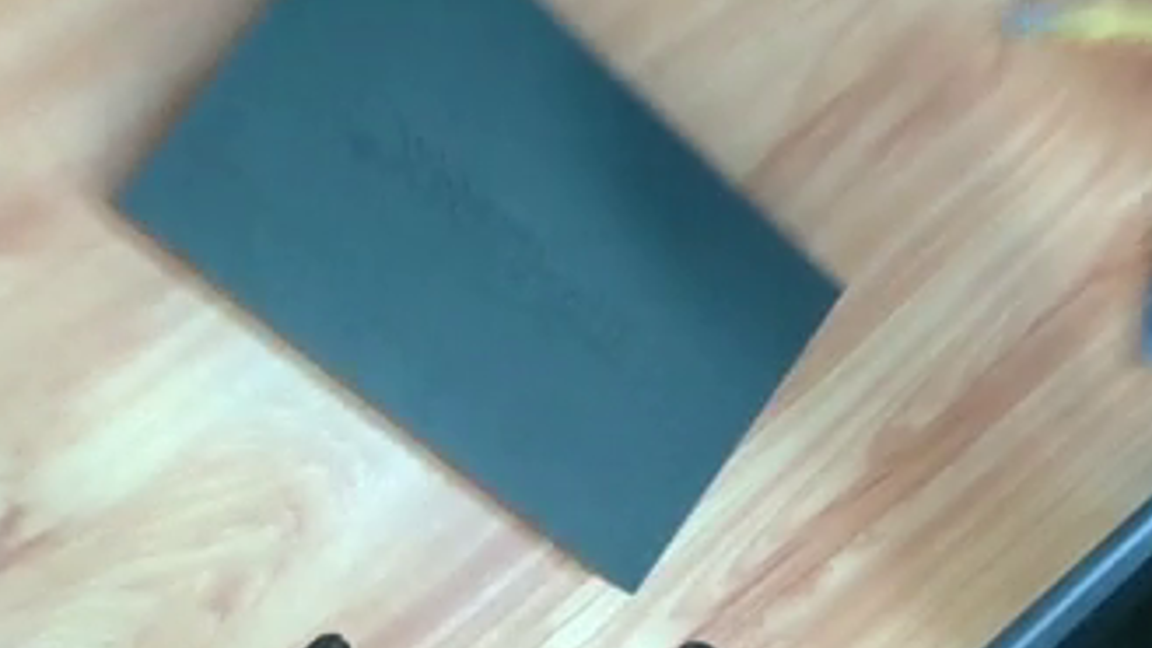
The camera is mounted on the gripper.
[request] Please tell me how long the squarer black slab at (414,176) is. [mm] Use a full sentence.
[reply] In the real world, the longest dimension of the squarer black slab at (414,176) is about 155 millimeters.
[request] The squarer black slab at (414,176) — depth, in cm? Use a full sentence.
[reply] In this image, the depth of the squarer black slab at (414,176) is roughly 31.5 centimeters.
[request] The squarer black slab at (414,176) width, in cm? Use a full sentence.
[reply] The physical width of the squarer black slab at (414,176) comes out to 9.8 centimeters.
